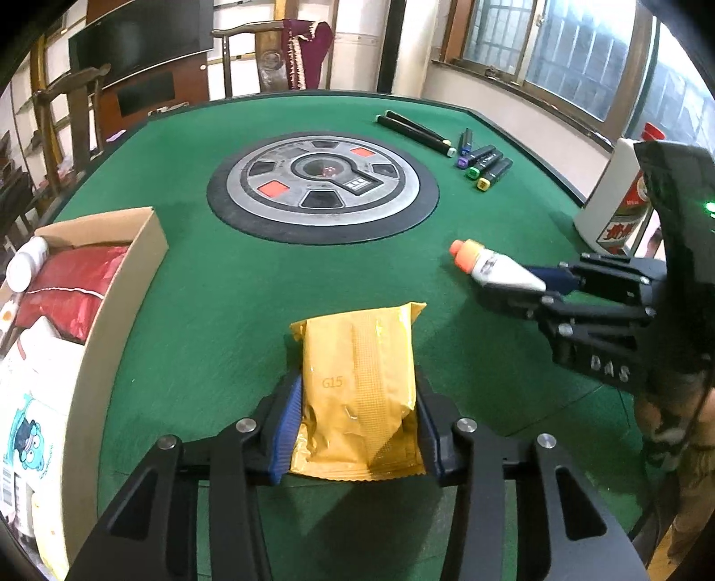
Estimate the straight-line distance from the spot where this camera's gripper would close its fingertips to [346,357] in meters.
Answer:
0.026

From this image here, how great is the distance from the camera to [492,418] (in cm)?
12.5

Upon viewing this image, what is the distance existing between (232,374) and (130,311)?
8.2 centimetres

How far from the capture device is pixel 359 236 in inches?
7.67

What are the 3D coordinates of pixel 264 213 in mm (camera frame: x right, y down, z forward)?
(-73, -69, 201)

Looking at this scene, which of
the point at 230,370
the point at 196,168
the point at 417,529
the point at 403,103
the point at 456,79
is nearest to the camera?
the point at 417,529

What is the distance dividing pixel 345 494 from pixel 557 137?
143.4 cm

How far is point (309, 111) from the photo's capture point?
1.277ft

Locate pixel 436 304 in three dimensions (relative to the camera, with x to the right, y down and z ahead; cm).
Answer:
(4.9, 0.2, 16.6)

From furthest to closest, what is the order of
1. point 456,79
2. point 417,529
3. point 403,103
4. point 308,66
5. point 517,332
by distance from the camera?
point 456,79
point 308,66
point 403,103
point 517,332
point 417,529

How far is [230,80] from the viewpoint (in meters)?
0.713

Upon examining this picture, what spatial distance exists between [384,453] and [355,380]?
3.1 centimetres

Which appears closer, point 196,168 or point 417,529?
point 417,529

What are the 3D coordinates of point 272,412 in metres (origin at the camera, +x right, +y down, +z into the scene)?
(-0.028, 0.038, 0.084)

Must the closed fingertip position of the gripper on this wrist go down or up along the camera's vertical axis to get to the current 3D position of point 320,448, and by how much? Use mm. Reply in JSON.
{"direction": "down", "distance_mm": 22}

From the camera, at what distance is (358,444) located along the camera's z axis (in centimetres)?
9.3

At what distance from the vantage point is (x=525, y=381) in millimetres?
139

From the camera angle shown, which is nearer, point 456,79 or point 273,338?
point 273,338

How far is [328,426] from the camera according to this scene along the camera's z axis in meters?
0.096

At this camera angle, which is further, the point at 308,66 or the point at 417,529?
the point at 308,66

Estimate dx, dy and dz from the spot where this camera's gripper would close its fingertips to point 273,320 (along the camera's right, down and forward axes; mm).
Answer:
(-46, -24, 17)

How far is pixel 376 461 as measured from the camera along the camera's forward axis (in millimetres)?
92

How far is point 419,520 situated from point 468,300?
13.4cm

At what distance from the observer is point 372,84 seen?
5.739 feet

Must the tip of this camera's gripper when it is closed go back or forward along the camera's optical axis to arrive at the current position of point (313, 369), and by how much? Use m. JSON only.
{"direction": "back", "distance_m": 0.023}

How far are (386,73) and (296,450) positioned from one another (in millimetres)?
2033
